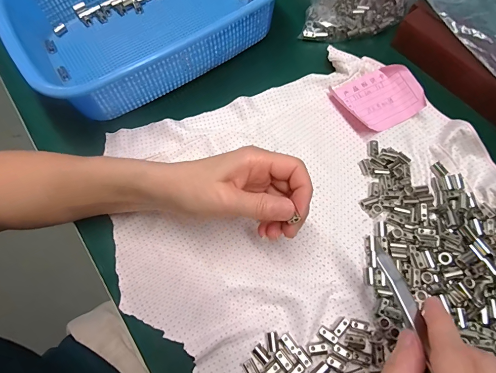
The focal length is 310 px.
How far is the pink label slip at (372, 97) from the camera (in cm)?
33.2
